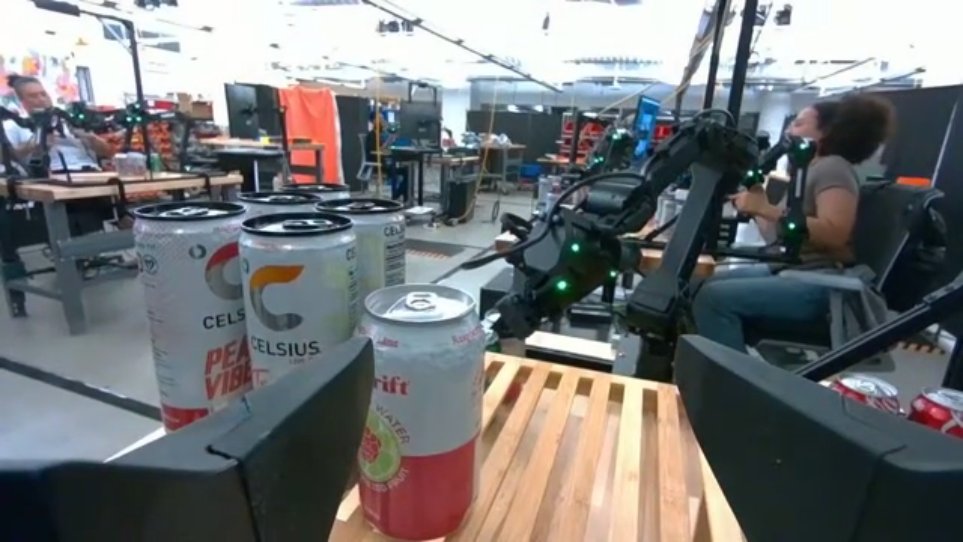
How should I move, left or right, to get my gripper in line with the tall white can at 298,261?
left
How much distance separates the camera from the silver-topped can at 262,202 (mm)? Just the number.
308
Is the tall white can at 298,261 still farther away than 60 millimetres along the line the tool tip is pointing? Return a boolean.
True
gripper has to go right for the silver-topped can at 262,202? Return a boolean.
False
